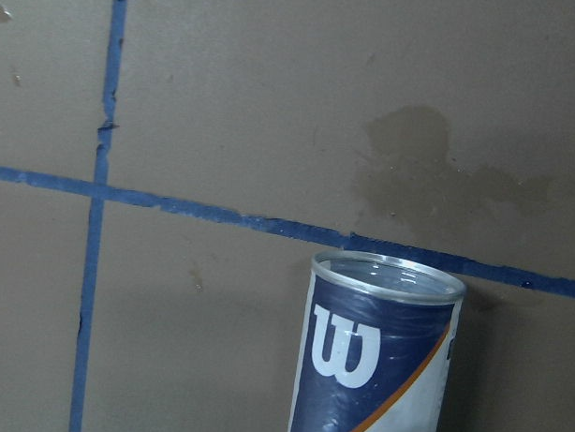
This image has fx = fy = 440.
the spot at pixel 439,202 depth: 248mm.
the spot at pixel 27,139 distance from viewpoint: 306mm.
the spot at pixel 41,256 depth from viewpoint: 312mm.
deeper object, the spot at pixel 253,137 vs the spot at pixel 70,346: The spot at pixel 70,346.
